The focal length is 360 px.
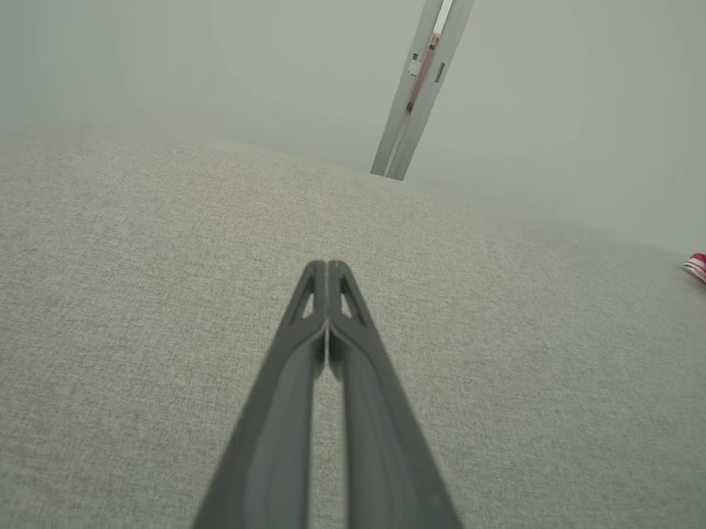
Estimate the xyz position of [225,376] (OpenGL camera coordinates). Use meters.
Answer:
(-0.072, -0.064, -0.198)

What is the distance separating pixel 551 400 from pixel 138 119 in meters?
0.861

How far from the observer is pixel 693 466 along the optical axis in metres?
0.253

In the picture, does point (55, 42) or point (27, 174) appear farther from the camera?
point (55, 42)

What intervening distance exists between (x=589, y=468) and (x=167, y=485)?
23.8cm

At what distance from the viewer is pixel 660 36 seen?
693mm

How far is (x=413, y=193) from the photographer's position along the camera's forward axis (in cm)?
47.4

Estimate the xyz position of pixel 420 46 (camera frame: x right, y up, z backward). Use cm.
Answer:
(13.0, 42.2, -68.9)

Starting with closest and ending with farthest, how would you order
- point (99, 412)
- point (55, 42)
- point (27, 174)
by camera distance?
point (99, 412) → point (27, 174) → point (55, 42)

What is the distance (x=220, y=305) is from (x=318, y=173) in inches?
10.23

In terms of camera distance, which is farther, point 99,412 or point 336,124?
point 336,124

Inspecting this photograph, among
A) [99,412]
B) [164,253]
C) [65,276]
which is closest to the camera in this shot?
[99,412]

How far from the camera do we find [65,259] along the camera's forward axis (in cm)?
22.2

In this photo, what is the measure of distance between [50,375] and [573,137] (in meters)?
0.958

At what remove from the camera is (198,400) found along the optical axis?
0.605 ft

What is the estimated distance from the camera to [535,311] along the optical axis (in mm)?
326

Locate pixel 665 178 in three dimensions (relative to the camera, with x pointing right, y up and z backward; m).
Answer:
(0.728, 0.202, -0.881)

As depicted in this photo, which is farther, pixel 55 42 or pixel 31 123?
pixel 31 123

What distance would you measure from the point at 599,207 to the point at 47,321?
1078mm

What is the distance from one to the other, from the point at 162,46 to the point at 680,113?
1.079 m

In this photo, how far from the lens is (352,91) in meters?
0.728

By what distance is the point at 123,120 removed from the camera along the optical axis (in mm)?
721

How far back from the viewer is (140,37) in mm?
631
